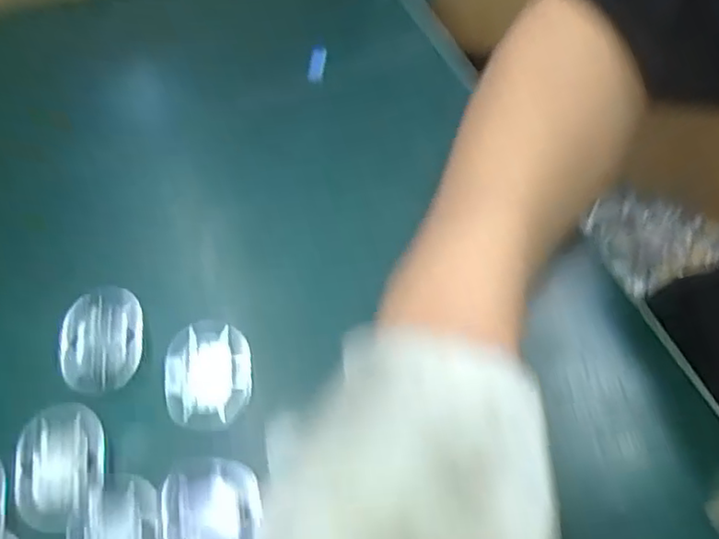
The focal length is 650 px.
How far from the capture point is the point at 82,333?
0.305 metres

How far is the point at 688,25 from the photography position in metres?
0.273

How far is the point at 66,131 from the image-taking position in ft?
1.642

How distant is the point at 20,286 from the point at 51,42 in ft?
0.692

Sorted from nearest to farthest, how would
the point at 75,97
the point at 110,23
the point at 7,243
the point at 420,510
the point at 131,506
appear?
the point at 420,510 → the point at 131,506 → the point at 110,23 → the point at 75,97 → the point at 7,243

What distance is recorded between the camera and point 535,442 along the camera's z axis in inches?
6.74

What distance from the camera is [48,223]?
538 mm

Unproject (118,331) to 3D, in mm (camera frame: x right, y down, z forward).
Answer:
(-115, 30, 309)

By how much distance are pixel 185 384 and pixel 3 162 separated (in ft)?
1.033

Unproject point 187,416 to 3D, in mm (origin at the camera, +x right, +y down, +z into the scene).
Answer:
(-78, 66, 291)

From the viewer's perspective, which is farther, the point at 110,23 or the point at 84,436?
the point at 110,23

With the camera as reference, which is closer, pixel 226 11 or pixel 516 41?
pixel 516 41

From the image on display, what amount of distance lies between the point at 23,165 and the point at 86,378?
28.4cm

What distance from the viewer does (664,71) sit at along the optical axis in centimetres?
29.0

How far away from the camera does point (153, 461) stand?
0.948ft

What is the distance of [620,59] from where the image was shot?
293 mm

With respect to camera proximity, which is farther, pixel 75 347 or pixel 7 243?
pixel 7 243

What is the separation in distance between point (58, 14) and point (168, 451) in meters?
0.306

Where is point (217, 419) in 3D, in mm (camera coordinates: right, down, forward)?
(-63, 67, 288)

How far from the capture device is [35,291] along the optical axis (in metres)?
0.553

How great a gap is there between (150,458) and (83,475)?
28 millimetres

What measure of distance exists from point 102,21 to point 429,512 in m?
0.405

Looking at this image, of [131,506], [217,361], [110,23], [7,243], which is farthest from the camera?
[7,243]
